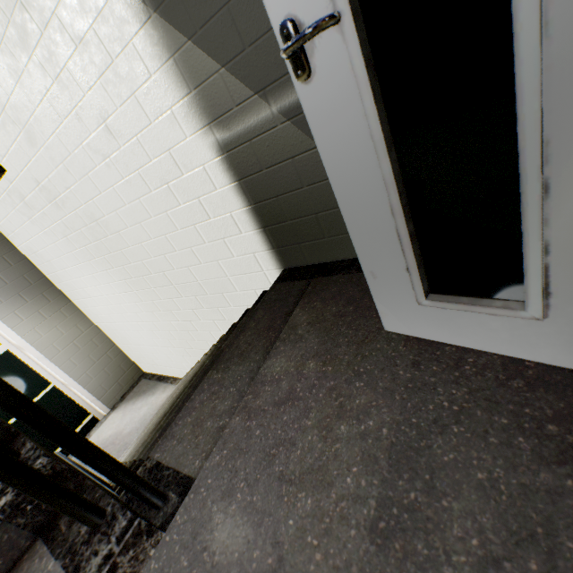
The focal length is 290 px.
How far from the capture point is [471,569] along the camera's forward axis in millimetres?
577

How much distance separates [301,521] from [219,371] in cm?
80

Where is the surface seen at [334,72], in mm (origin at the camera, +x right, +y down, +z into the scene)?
(112, -501, 669)

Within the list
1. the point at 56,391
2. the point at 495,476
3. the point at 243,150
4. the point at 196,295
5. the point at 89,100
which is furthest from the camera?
the point at 56,391

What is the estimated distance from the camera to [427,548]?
628mm

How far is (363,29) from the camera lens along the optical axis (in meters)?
0.60

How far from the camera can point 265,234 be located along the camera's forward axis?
6.40ft

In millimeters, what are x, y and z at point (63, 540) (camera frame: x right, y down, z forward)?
(-655, 744, 840)

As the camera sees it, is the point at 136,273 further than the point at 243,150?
Yes

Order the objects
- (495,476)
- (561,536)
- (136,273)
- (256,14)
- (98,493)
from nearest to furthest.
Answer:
(561,536) → (495,476) → (98,493) → (256,14) → (136,273)

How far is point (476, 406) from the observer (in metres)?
0.81

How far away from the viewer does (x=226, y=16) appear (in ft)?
4.10

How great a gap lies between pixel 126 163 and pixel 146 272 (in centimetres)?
120

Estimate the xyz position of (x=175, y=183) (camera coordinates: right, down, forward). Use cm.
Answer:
(-77, -72, 201)

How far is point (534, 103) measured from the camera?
1.61ft

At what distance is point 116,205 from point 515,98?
8.89 ft

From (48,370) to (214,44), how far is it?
495cm

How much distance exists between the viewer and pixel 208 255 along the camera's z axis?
2361 millimetres

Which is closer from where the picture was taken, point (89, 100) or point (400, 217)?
point (400, 217)

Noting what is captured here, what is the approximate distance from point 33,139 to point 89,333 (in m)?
3.27

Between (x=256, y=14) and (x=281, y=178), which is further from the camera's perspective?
(x=281, y=178)

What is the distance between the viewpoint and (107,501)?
0.88 m

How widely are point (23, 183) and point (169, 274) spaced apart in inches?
69.1
